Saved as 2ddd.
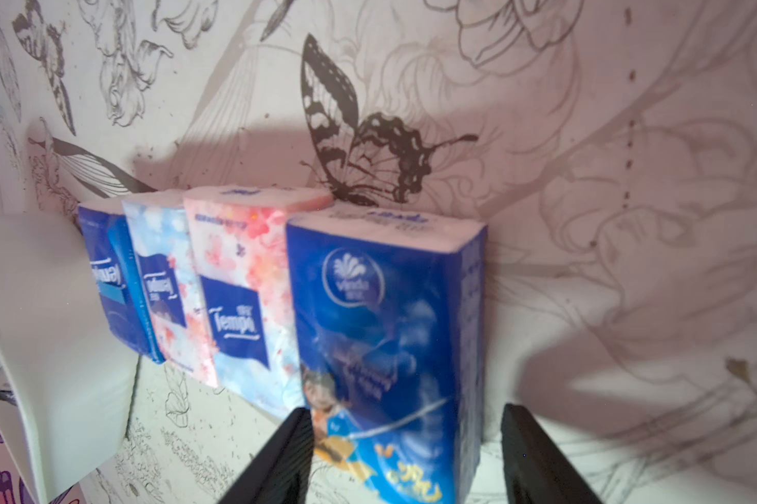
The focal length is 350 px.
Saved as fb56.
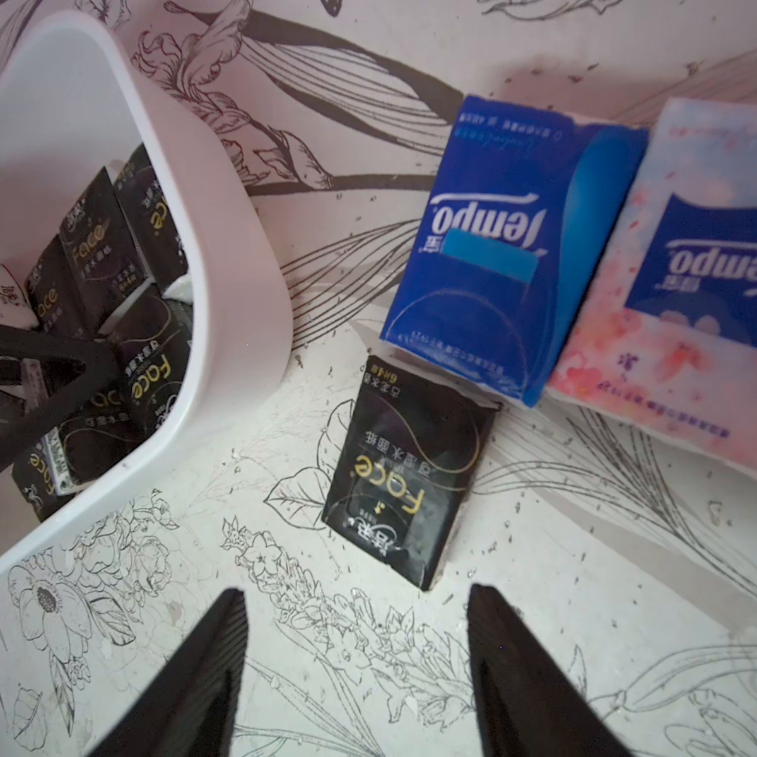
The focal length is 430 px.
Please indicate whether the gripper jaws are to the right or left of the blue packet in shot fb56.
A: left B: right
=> A
